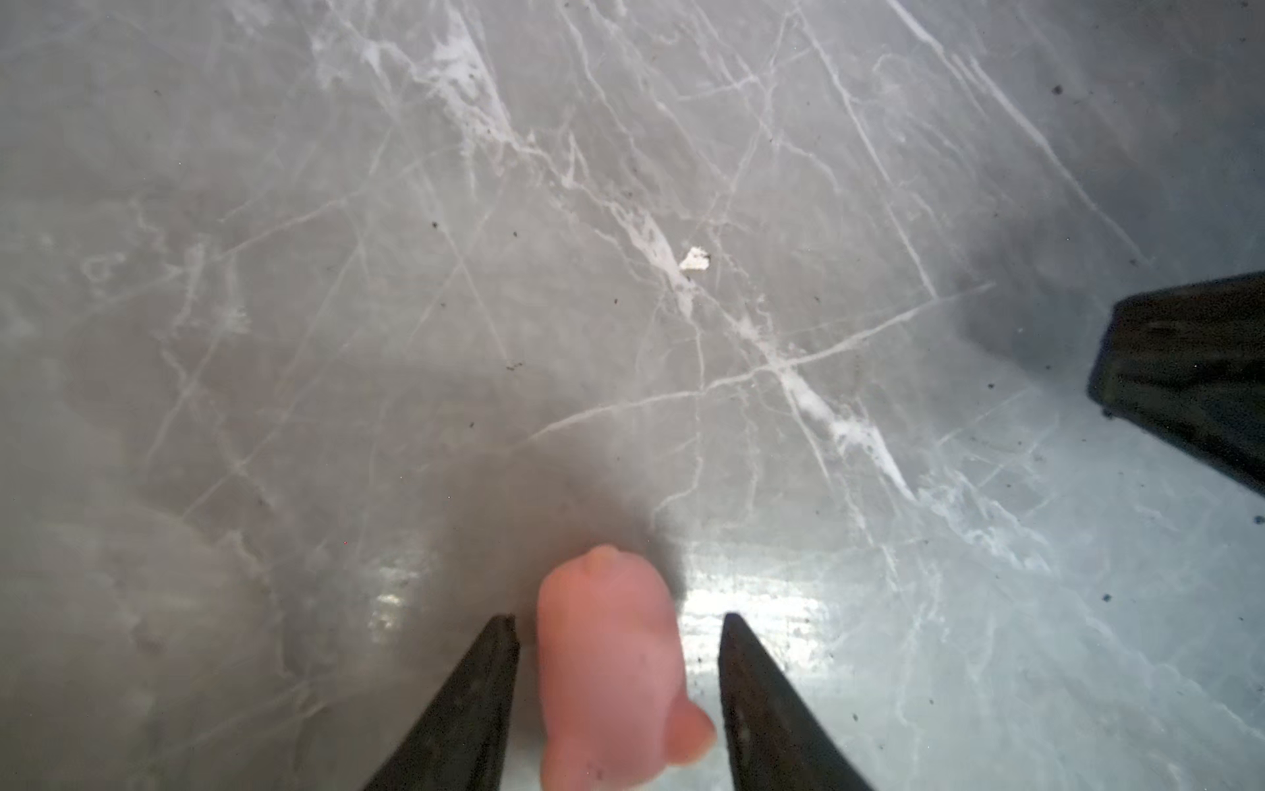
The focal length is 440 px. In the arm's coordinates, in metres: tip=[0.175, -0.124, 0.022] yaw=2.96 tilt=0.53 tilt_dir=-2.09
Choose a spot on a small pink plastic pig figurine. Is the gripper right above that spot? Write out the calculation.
Small pink plastic pig figurine: pixel (626, 723)
Spot straight below the gripper: (613, 643)
Offset right in the picture: about 0.000 m
Offset up in the picture: about -0.010 m
Picture right, in the arm's axes = (cos(yaw), sin(yaw)) = (cos(2.96), sin(2.96)) = (-0.984, 0.181)
Picture up, in the arm's axes = (-sin(yaw), cos(yaw)) = (-0.181, -0.984)
Move = offset right * picture right + offset up * picture up = 0.000 * (-0.984, 0.181) + (-0.010) * (-0.181, -0.984) = (0.002, 0.010) m
Goal = tip + move = (0.175, -0.124) + (0.002, 0.010) = (0.177, -0.114) m
Length of the move = sqrt(0.002^2 + 0.010^2) = 0.010 m
Lined up (within 0.02 m)? 0.010 < 0.02, so yes
